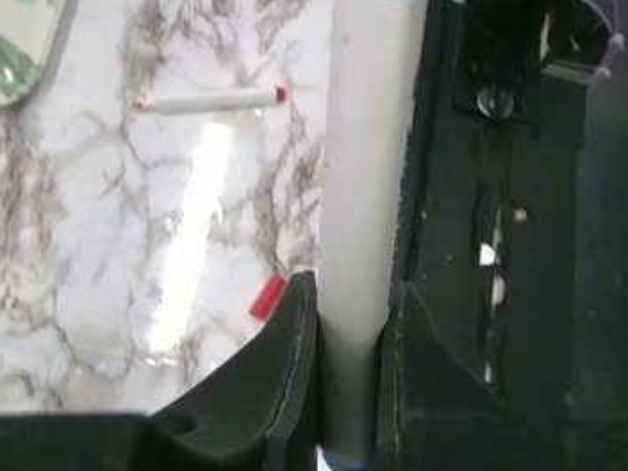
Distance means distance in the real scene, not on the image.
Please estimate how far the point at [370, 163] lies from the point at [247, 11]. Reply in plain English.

approx 511 mm

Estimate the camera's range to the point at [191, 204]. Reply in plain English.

About 508 mm.

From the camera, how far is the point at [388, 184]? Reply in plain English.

Roughly 95 mm.

